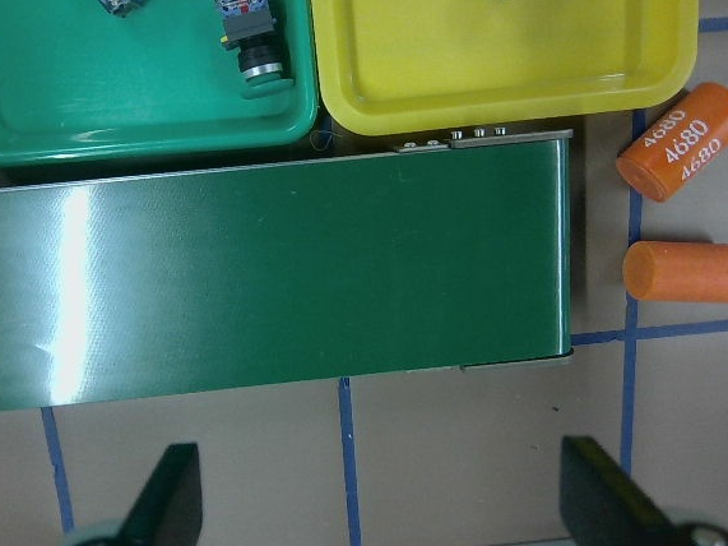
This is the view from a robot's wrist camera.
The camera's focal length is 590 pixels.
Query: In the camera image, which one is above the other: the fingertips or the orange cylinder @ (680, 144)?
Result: The orange cylinder @ (680, 144).
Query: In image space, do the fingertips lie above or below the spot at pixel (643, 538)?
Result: Above.
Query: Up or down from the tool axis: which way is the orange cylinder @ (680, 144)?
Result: Up.
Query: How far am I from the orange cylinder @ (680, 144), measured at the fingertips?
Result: About 36.3 cm.
